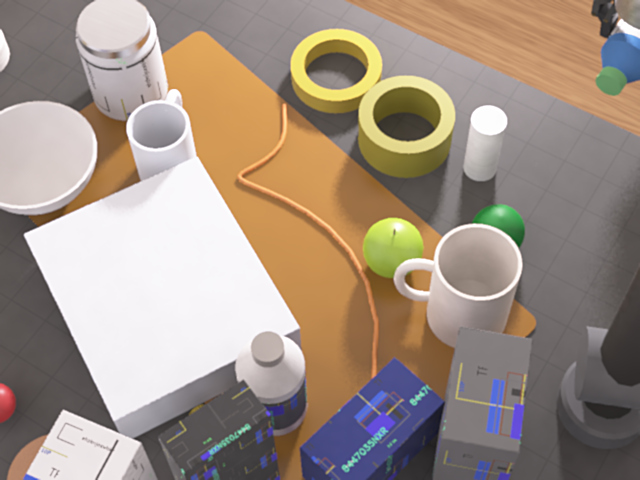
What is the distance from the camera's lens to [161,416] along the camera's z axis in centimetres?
108.7

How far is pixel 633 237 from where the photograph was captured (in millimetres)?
1203

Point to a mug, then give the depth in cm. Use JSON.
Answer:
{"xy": [471, 273], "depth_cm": 116.1}

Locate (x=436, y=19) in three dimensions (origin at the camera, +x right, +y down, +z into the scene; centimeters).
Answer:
(26.2, -49.5, 250.6)

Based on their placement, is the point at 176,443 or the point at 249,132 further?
the point at 249,132

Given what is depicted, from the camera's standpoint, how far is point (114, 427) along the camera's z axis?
3.618 feet

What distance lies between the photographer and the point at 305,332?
1.15m

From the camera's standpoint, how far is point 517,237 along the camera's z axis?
3.788 feet

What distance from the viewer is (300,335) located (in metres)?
1.15

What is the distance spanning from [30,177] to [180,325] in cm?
28.8

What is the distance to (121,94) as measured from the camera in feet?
4.07

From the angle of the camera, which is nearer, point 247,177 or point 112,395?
point 112,395

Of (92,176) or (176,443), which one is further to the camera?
(92,176)

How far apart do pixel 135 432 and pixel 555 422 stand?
412 millimetres

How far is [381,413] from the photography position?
101.7 cm

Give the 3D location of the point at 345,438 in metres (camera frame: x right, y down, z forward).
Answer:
(0.023, 0.179, 1.006)

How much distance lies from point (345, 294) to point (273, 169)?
0.582ft

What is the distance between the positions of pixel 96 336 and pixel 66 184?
0.23 metres
